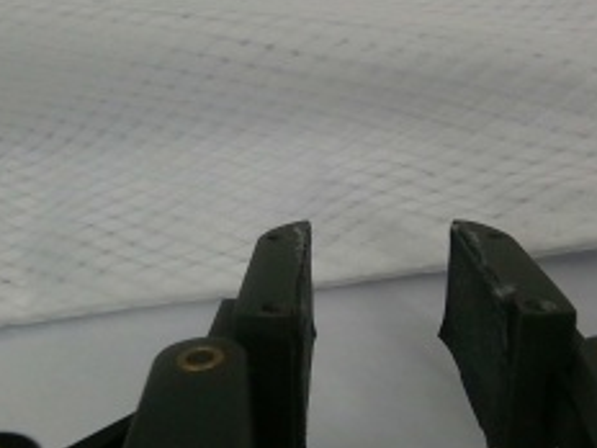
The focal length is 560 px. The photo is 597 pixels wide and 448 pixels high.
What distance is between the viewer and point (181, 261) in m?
0.165

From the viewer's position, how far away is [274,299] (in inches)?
3.04

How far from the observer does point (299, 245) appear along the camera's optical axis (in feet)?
0.304

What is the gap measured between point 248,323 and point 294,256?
0.018 meters

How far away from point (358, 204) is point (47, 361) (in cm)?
9.7

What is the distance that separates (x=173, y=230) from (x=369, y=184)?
2.40 inches

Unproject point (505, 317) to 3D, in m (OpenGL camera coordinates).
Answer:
(0.028, -0.013, -0.072)

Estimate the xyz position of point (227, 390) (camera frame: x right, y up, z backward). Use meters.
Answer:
(-0.008, -0.019, -0.065)

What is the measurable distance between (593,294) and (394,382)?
49mm

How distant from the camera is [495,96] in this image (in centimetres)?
16.2

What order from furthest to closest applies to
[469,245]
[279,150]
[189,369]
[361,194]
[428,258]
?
1. [279,150]
2. [361,194]
3. [428,258]
4. [469,245]
5. [189,369]

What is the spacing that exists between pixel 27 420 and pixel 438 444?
0.351ft

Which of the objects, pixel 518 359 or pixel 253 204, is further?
pixel 253 204

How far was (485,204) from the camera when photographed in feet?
0.463

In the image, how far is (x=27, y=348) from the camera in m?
0.165

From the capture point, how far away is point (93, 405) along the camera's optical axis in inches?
5.81

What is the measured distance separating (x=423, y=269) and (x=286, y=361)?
0.065m

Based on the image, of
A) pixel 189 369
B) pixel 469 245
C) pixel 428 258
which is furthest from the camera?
pixel 428 258

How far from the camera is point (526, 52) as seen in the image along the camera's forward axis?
0.532 ft

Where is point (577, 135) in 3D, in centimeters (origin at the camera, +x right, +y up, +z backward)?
(7.8, 2.5, -15.0)

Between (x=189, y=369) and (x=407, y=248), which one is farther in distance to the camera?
(x=407, y=248)

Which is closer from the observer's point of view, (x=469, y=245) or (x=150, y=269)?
(x=469, y=245)

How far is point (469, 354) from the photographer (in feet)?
0.281
